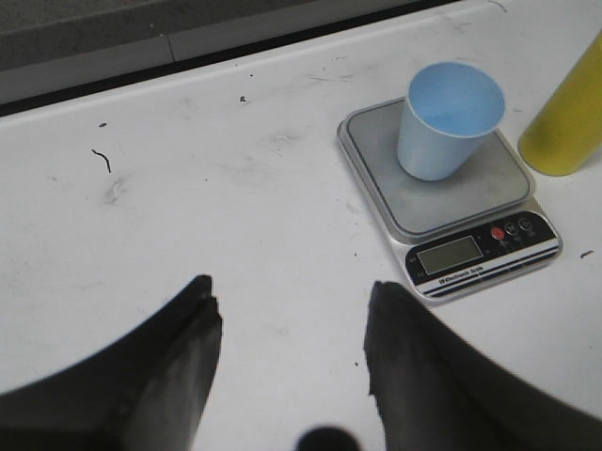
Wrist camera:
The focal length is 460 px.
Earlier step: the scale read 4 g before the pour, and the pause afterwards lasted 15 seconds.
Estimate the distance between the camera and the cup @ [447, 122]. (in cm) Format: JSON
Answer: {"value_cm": 39.7}
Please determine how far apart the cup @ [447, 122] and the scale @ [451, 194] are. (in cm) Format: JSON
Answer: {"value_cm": 6.4}
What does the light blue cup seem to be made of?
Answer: It seems to be made of plastic.
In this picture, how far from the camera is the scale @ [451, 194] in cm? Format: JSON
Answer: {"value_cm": 41.2}
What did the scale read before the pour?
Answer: The scale read 4 g before the pour.
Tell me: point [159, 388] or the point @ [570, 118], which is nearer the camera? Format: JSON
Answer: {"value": "point [159, 388]"}
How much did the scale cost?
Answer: Can't tell from the photo.
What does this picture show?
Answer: A light blue cup sits on a digital scale on a scuffed white surface, with a yellow object beside it and dark gripper fingers in the foreground.
